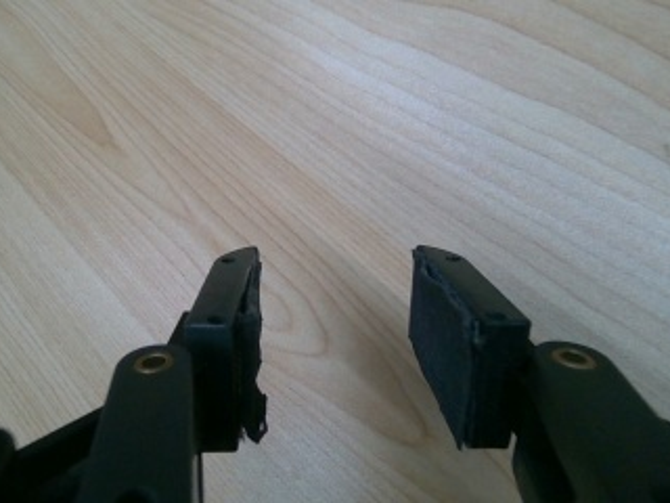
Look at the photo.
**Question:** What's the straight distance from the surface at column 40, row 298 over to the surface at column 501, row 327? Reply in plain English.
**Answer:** Looks like 16.4 cm.

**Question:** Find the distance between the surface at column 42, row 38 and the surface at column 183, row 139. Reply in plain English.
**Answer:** Looks like 10.2 cm.

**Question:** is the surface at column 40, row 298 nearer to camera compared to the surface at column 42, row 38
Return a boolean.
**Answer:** True

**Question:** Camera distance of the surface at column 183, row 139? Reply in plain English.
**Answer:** The camera is 16.8 cm from the surface at column 183, row 139.

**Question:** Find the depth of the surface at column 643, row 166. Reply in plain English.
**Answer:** It's about 13.4 cm away.

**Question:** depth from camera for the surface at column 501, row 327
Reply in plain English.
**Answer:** 7.0 cm from the camera.

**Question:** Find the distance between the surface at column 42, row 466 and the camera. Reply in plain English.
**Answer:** Close to 5.8 cm.

